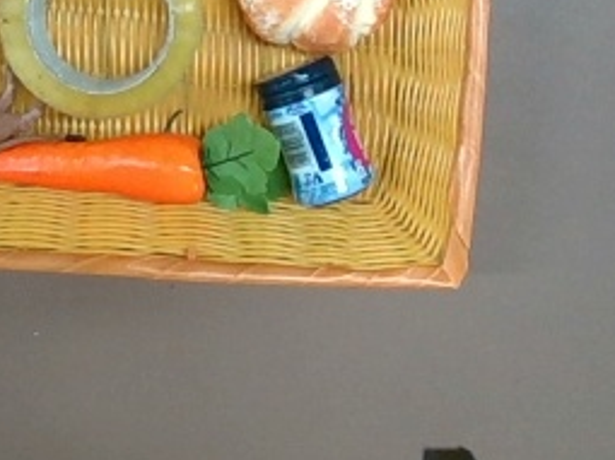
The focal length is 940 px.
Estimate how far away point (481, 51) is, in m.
0.506
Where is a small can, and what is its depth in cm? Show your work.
Location: (307, 104)
Endpoints: (294, 70), (341, 199)
Size in the image = sqrt((341 - 294)^2 + (199 - 70)^2) = 137 px
Actual size: about 7.7 cm
Depth = focal length * actual size / size in the image = 940 * 7.7 / 137 = 52.8 cm
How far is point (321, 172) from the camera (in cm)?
52.4
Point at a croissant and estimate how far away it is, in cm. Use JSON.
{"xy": [300, 1], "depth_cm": 51.6}
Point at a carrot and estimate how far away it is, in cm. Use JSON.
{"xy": [155, 169], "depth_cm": 53.5}
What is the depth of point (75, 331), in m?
0.583
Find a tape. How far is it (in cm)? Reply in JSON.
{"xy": [88, 97], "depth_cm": 52.5}
